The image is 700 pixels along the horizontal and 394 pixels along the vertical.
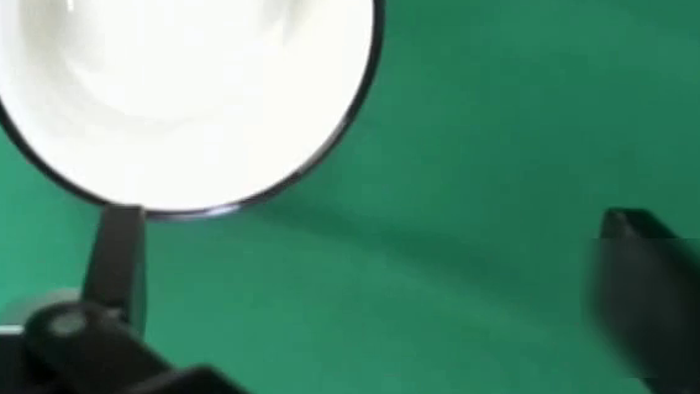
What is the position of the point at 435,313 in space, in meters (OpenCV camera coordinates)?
(0.030, 0.042, 0.347)

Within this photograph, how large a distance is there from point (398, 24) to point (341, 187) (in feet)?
0.20

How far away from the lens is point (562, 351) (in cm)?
36.5

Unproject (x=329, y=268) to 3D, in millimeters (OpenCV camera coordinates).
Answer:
(-8, 26, 331)

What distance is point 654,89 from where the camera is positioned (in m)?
0.34

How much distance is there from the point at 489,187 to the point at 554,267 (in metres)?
0.04

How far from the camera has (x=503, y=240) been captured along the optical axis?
34.4 cm

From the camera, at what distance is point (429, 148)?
32.5cm

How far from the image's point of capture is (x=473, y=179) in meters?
0.33

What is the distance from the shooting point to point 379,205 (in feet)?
1.08

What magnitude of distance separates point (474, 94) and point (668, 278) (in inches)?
7.22

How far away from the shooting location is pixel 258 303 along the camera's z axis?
32.9 centimetres

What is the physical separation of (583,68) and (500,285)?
8.4cm

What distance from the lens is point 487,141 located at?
1.081 ft

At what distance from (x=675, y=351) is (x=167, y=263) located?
8.05 inches

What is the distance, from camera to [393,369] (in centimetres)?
35.1

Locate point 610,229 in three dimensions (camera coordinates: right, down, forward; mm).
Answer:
(44, 5, 166)
